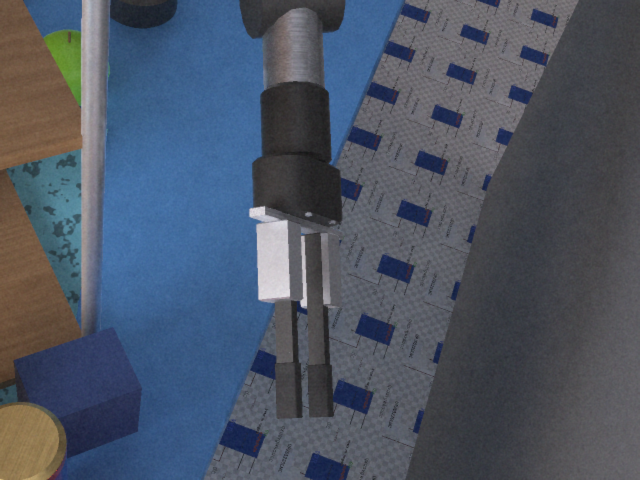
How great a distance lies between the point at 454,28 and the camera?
2444mm

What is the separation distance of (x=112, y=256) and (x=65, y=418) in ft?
0.61

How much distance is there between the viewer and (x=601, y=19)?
142.1 centimetres

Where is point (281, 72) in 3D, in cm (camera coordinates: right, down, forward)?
(-2.6, -11.2, 68.1)

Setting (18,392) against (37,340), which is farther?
(37,340)

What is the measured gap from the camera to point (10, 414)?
1.854 feet

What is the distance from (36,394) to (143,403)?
10.1cm

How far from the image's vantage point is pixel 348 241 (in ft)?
6.54

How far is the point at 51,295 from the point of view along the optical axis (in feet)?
2.49

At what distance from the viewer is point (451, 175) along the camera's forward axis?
84.71 inches

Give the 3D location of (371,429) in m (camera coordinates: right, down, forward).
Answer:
(0.089, 0.327, 1.756)

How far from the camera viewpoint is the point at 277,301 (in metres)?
0.65

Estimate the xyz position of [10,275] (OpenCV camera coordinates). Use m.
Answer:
(-0.232, 0.027, 0.763)

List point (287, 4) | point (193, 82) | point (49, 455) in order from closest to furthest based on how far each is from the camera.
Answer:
point (49, 455)
point (287, 4)
point (193, 82)

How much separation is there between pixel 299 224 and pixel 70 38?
31.3cm

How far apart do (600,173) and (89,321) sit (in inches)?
22.74

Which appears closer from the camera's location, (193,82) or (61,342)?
(61,342)

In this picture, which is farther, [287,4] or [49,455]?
[287,4]

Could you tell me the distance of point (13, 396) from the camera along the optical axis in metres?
0.72

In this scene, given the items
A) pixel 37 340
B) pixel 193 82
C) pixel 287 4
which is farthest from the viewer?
pixel 193 82

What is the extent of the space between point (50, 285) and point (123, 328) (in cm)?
6.3

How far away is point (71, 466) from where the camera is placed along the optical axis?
27.40 inches

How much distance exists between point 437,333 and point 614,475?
1252mm
